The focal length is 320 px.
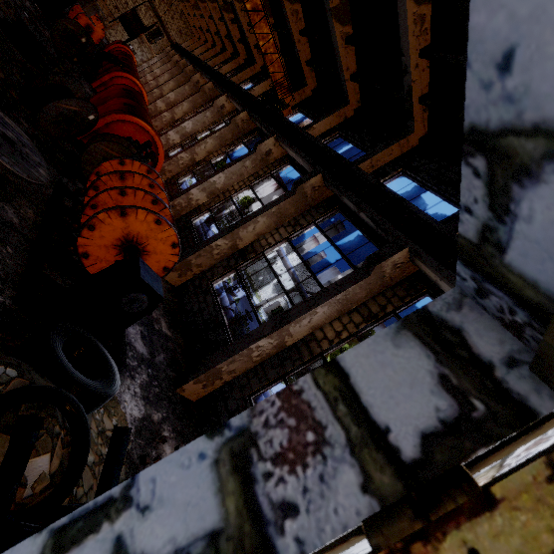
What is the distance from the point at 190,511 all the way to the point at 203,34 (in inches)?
1981

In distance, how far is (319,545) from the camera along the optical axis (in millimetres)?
556

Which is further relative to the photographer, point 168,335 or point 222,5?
point 222,5

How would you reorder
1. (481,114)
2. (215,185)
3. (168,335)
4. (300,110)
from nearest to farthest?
(481,114) → (168,335) → (215,185) → (300,110)

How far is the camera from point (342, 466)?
2.03 feet

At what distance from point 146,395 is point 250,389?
2.39 meters

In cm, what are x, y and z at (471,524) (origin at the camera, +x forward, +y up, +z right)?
(50, -40, 31)

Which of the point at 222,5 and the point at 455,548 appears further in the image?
the point at 222,5

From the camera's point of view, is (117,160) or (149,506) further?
(117,160)

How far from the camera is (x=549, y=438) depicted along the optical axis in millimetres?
830

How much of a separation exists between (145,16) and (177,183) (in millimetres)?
37917

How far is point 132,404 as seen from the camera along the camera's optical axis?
606cm

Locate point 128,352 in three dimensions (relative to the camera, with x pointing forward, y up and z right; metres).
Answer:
(6.74, -1.59, -3.14)

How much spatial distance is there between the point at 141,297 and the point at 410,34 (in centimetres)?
1005

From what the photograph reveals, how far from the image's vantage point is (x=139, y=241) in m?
6.62

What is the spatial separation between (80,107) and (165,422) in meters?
8.23

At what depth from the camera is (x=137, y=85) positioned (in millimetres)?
18017

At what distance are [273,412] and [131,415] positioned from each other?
6.21 meters

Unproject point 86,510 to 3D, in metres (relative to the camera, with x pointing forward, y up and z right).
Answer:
(0.76, -0.56, -0.46)

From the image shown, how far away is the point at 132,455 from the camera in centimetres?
537

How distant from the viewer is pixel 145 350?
7.46 metres

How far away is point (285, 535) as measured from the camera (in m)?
0.58

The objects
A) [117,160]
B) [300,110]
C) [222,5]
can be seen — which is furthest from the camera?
[222,5]
